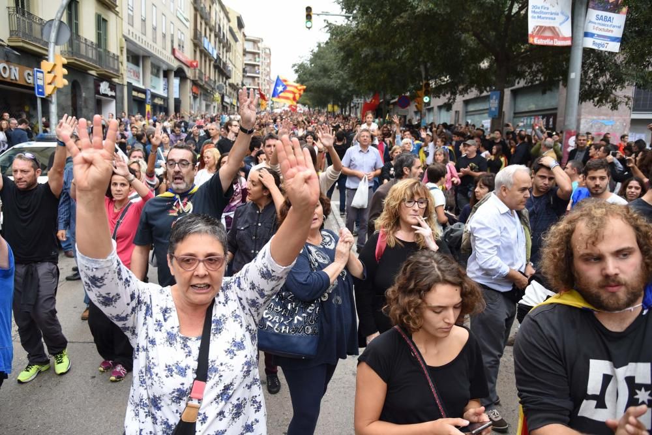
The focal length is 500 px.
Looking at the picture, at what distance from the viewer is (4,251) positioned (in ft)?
10.3

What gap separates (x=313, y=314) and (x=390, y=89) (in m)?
23.8

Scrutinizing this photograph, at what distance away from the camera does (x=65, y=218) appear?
569 cm

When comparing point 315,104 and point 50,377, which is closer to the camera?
point 50,377

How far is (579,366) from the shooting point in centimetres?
179

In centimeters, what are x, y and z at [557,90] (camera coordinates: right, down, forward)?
(1097, -604, 2372)

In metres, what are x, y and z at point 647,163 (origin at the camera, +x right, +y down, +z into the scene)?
(3.13, -0.53, 4.87)

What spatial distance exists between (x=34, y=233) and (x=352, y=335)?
2939 mm

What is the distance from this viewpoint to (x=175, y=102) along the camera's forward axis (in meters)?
46.4

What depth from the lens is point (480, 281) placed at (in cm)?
372

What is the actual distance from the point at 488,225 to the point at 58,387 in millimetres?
3693

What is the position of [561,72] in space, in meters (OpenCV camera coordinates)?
(7.70, -4.74, 16.38)

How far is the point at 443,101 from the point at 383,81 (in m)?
18.6

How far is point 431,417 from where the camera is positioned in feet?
7.04

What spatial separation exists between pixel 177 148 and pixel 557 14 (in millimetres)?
9136

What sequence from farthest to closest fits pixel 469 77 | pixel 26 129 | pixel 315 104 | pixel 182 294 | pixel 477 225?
1. pixel 315 104
2. pixel 469 77
3. pixel 26 129
4. pixel 477 225
5. pixel 182 294

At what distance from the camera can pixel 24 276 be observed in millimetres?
4230

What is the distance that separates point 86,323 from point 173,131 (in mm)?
13610

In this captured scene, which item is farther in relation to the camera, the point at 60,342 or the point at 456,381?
the point at 60,342

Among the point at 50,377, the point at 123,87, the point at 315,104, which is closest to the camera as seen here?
the point at 50,377

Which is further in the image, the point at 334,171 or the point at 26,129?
the point at 26,129

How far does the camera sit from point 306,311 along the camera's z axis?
2916 mm

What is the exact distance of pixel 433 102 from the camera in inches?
1725
